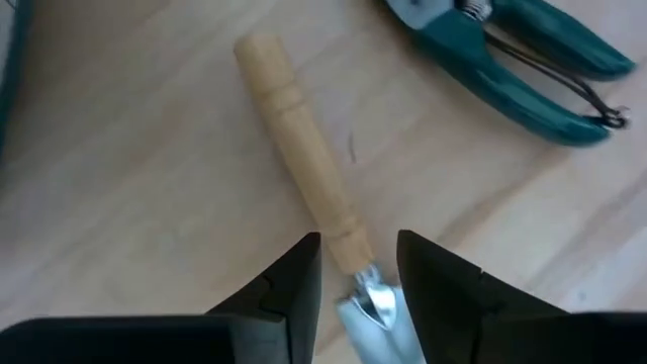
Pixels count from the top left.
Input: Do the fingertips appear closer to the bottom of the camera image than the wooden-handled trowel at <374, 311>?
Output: no
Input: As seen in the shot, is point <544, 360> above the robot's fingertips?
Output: no
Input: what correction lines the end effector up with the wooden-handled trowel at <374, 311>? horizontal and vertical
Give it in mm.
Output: right 9 millimetres; down 37 millimetres
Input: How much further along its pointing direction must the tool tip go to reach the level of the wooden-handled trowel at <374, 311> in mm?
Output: 10 millimetres
